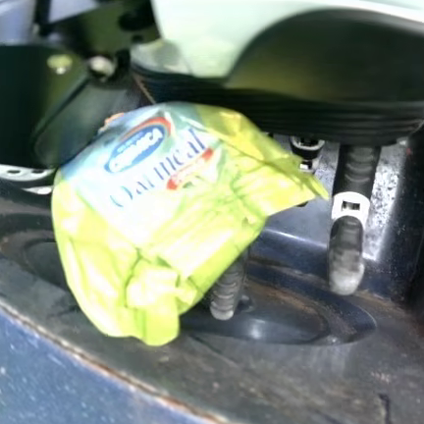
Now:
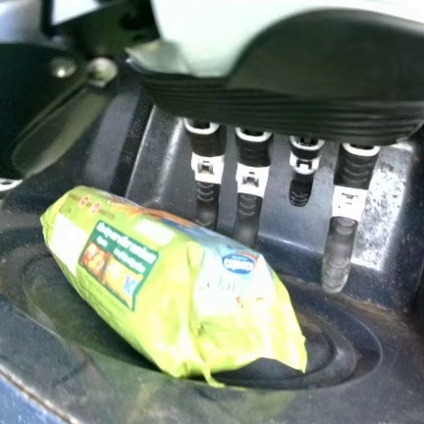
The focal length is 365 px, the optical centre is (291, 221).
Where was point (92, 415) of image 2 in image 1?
[84, 340]
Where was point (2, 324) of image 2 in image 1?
[2, 273]
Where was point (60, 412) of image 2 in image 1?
[52, 336]
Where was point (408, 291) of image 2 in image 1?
[404, 280]
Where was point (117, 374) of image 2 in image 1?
hidden
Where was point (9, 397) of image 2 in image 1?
[3, 327]
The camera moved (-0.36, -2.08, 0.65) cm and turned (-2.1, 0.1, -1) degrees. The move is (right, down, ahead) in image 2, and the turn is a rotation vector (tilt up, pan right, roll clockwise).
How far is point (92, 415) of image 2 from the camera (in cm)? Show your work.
In image 1: (84, 340)
Lens distortion: too large to triangulate
Depth ~ 7.2 cm
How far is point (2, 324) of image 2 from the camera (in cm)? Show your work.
In image 1: (2, 273)
Lens distortion: too large to triangulate
Depth ~ 9.2 cm
